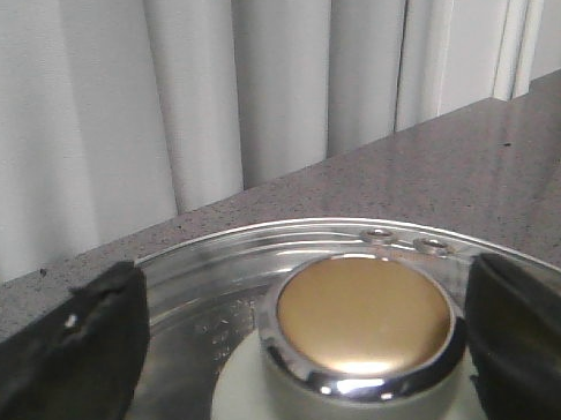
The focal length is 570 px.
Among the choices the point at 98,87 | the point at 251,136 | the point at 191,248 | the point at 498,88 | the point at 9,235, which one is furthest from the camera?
the point at 498,88

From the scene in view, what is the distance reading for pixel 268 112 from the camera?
57.7cm

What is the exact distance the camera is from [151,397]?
25.1cm

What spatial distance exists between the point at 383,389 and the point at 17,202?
1.320ft

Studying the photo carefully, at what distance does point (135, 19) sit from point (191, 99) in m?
0.09

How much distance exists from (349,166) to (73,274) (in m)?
0.29

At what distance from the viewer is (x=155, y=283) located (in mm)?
239

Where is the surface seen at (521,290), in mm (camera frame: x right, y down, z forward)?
(36, 12, 86)

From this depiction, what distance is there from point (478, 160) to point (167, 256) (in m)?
0.46

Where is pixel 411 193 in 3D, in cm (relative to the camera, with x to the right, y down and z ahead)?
(12.9, -1.6, 55.7)

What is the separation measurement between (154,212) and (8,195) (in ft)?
0.38

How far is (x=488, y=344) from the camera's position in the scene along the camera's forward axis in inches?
3.68

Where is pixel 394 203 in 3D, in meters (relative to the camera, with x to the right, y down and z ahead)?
(0.109, -0.006, 0.540)

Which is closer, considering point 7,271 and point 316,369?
point 316,369

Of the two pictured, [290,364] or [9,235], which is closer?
[290,364]

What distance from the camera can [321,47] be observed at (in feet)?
1.77

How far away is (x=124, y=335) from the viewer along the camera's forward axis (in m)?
0.09

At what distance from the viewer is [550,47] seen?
2.763 ft

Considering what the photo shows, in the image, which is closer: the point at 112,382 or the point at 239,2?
the point at 112,382

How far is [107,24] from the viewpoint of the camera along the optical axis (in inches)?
15.68

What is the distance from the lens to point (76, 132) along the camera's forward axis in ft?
1.39

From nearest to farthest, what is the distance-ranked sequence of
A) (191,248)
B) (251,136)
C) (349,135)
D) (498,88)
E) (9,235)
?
(191,248), (9,235), (251,136), (349,135), (498,88)
